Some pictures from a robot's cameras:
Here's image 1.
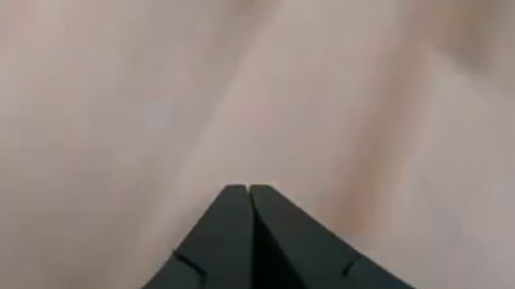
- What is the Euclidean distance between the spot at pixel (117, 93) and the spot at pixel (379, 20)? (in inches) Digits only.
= 2.7
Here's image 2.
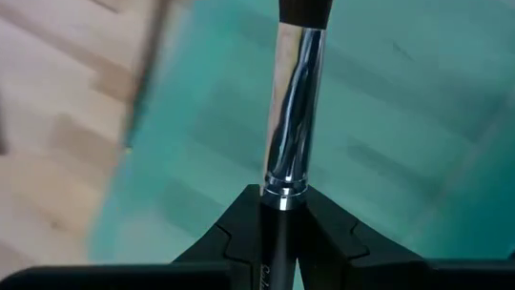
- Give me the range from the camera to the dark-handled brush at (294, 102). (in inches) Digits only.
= 3.1
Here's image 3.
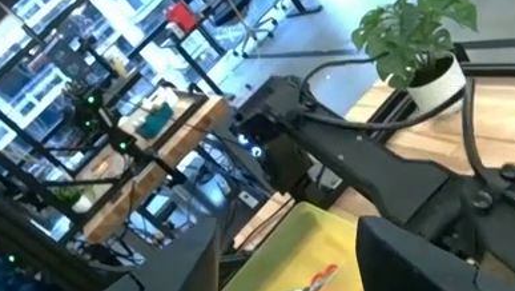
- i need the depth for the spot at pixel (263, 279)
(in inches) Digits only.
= 29.5
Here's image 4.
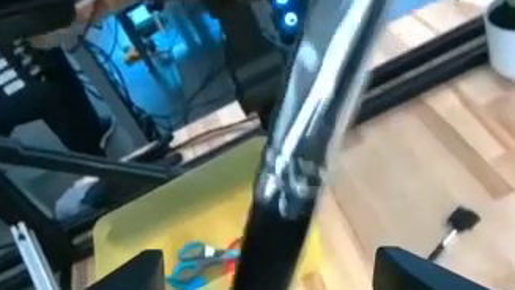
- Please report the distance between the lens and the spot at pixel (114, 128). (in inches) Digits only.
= 82.4
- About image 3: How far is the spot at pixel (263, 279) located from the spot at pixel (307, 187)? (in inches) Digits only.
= 7.2
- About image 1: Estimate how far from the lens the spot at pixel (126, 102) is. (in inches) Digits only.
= 4.3
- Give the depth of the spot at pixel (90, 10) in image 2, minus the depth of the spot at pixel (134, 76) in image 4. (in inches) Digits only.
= -104.2
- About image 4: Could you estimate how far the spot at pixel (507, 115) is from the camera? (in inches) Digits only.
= 24.3
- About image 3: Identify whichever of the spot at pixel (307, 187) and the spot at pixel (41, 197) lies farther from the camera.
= spot at pixel (41, 197)
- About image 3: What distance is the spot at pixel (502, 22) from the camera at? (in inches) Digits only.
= 96.1
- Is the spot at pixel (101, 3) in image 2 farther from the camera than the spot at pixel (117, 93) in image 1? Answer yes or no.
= Yes.
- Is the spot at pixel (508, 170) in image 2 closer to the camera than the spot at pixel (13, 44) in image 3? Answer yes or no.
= Yes.
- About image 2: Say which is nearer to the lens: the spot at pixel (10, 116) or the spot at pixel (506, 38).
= spot at pixel (506, 38)
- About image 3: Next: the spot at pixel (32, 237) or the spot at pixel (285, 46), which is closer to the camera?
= spot at pixel (32, 237)
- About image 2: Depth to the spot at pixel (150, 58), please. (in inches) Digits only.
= 8.7
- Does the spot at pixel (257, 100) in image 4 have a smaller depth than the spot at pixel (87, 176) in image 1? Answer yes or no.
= No.
